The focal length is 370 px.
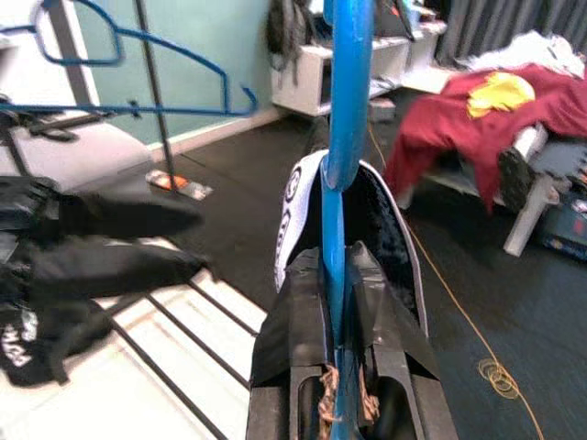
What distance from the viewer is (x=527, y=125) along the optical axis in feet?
3.533

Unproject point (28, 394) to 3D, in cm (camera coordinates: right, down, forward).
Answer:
(-63.5, 42.4, 89.1)

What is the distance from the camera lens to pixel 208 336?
103.3 cm

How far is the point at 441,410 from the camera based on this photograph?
2.60 inches

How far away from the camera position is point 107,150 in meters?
1.173

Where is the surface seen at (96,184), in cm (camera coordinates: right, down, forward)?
(-59.8, -9.8, 112.2)

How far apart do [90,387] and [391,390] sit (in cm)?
105.9

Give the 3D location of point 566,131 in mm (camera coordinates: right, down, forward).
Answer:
(825, -260, 1126)

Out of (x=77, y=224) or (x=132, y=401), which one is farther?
(x=132, y=401)

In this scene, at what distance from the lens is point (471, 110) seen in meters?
1.220

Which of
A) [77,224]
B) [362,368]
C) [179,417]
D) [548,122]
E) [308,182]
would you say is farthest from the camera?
[548,122]

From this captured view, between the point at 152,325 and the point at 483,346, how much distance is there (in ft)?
3.036

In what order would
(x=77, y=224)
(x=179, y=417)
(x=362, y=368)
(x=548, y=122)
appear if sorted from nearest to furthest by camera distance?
(x=362, y=368)
(x=77, y=224)
(x=179, y=417)
(x=548, y=122)

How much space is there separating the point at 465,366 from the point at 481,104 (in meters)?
0.820

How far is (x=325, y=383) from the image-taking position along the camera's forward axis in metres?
0.066

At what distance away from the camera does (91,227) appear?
21.2cm

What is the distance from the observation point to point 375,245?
149 mm

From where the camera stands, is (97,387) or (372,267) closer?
(372,267)

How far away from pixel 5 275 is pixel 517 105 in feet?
4.511

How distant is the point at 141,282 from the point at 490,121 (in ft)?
4.158

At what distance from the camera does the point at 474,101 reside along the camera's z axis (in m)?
1.242

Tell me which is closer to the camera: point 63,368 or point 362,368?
point 362,368
